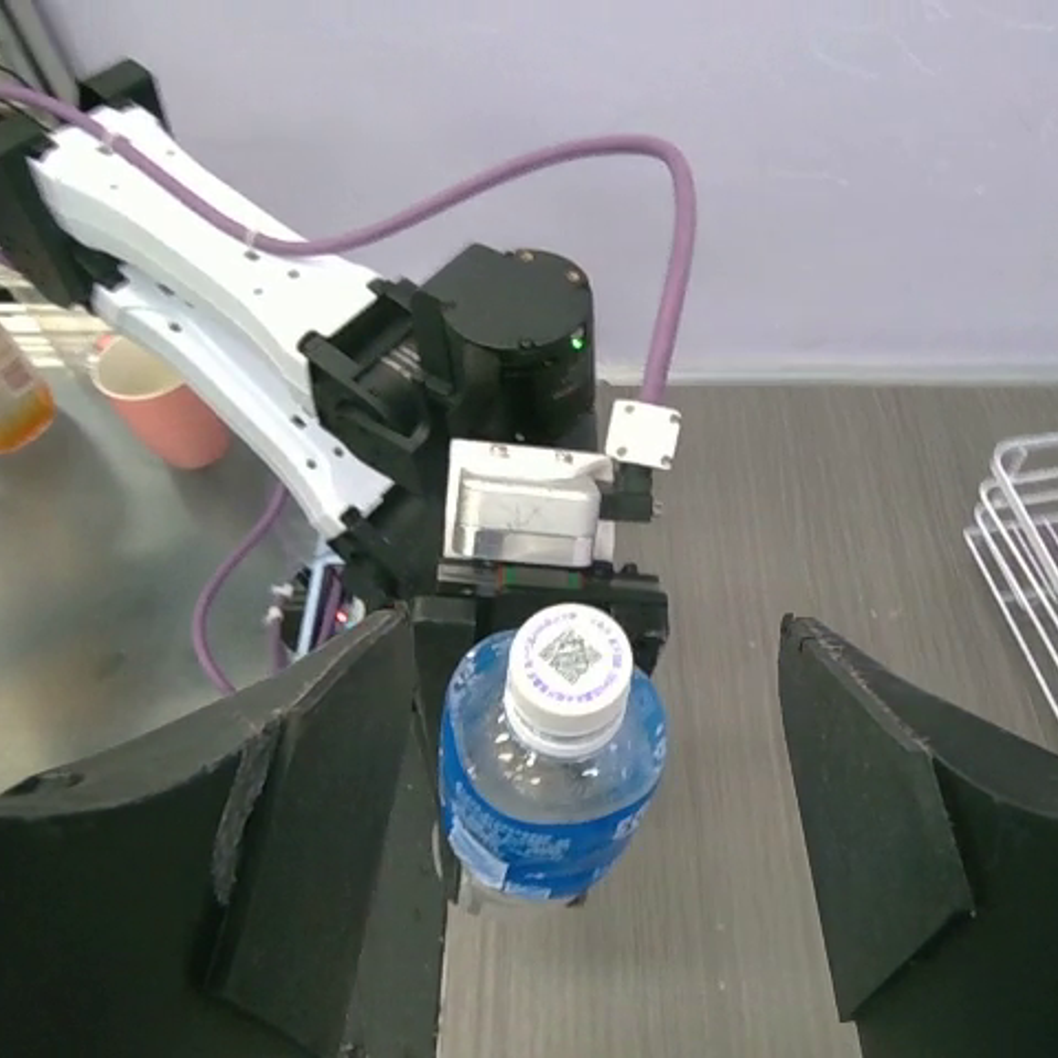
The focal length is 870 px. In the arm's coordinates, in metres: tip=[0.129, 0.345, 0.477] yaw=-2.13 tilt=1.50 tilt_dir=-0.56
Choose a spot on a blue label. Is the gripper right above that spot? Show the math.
Blue label: at (532, 860)
Spot straight below the gripper: (581, 797)
Error right in the image ~ -0.013 m
Error up in the image ~ -0.008 m
Image right, in the arm's axes = (cos(yaw), sin(yaw)) = (cos(-2.13), sin(-2.13)) = (-0.531, -0.848)
Image up, in the arm's axes = (-sin(yaw), cos(yaw)) = (0.848, -0.531)
Move = error right * image right + error up * image up = -0.013 * (-0.531, -0.848) + (-0.008) * (0.848, -0.531) = (0.000, 0.015) m
Target = tip + move = (0.129, 0.345) + (0.000, 0.015) = (0.129, 0.360) m
Length of the move = sqrt(0.000**2 + 0.015**2) = 0.015 m
Lined up (within 0.02 m)? 0.015 < 0.02, so yes
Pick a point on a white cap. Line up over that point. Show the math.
White cap: at (571, 655)
Spot straight below the gripper: (581, 797)
Error right in the image ~ -0.003 m
Error up in the image ~ 0.022 m
Image right, in the arm's axes = (cos(yaw), sin(yaw)) = (cos(-2.13), sin(-2.13)) = (-0.531, -0.848)
Image up, in the arm's axes = (-sin(yaw), cos(yaw)) = (0.848, -0.531)
Move = error right * image right + error up * image up = -0.003 * (-0.531, -0.848) + 0.022 * (0.848, -0.531) = (0.020, -0.009) m
Target = tip + move = (0.129, 0.345) + (0.020, -0.009) = (0.149, 0.336) m
Length of the move = sqrt(0.020**2 + (-0.009)**2) = 0.022 m
Lined up to begin with (within 0.02 m)? 0.022 >= 0.02, so no
